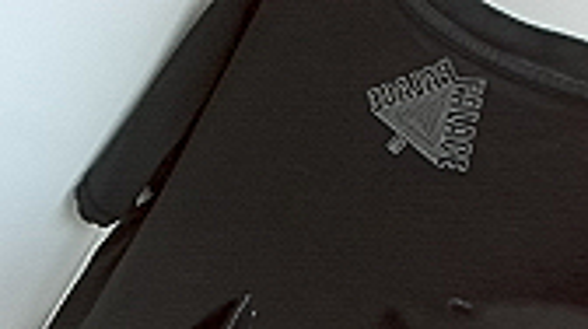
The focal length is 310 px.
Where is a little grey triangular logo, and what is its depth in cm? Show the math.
Pixel: (428, 113)
Endpoints: (367, 96), (477, 119)
Span in pixels = sqrt((477 - 367)^2 + (119 - 96)^2) = 112 px
True span: about 6.7 cm
Depth = focal length * true span / span in pixels = 310 * 6.7 / 112 = 18.5 cm
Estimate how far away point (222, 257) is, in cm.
26.2
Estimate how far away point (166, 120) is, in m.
0.295
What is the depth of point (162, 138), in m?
0.300
